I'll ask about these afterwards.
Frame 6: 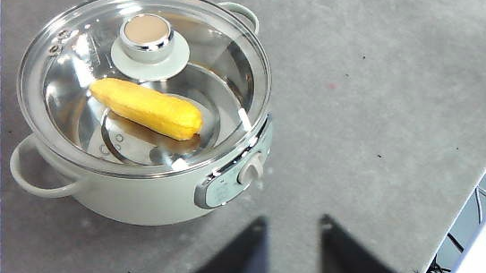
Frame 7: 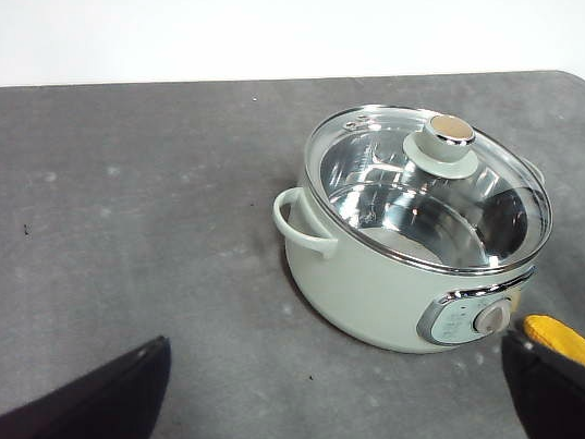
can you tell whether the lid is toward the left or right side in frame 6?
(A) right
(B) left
(B)
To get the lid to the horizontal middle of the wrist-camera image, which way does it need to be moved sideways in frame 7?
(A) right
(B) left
(B)
